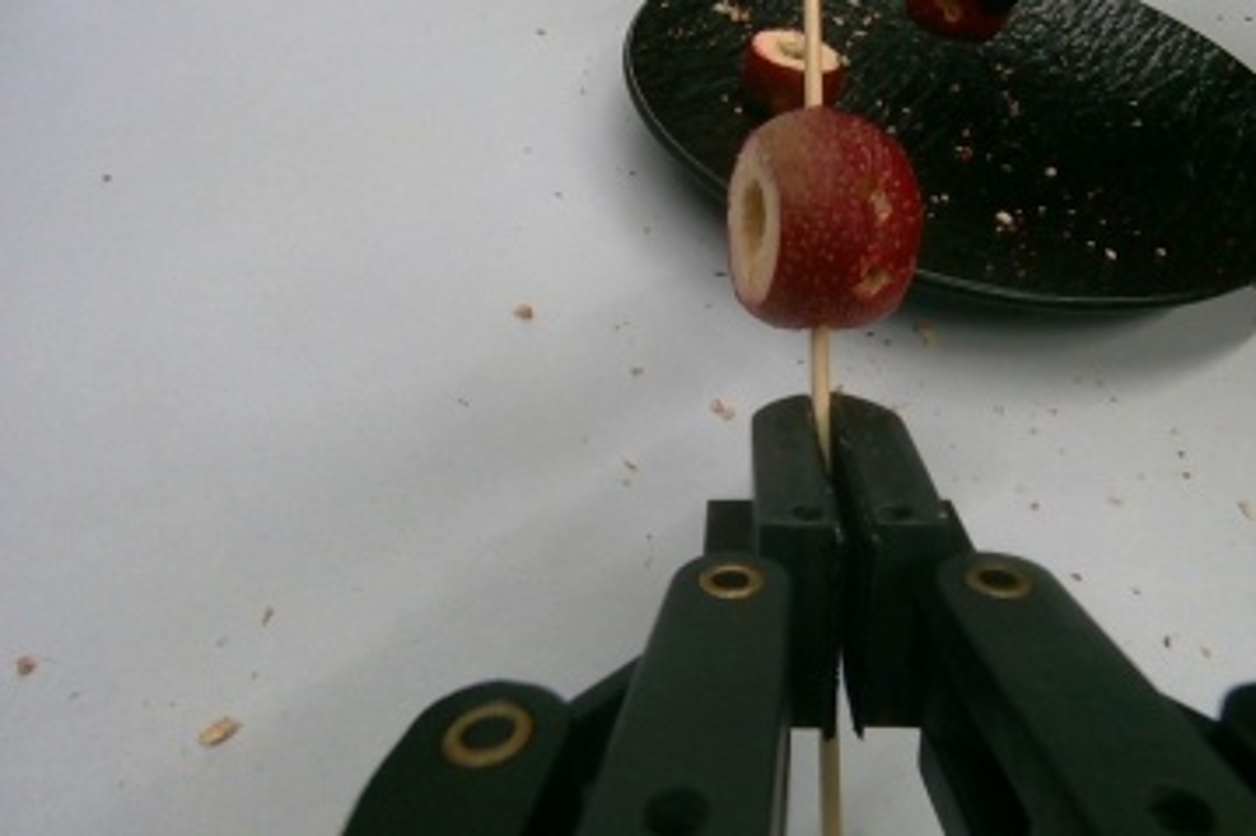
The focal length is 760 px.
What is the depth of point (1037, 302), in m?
0.168
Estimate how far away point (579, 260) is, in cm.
19.5
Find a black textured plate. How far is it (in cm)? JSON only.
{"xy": [1121, 176], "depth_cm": 22.8}
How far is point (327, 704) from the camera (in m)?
0.122
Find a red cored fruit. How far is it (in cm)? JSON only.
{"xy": [820, 197], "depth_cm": 8.0}
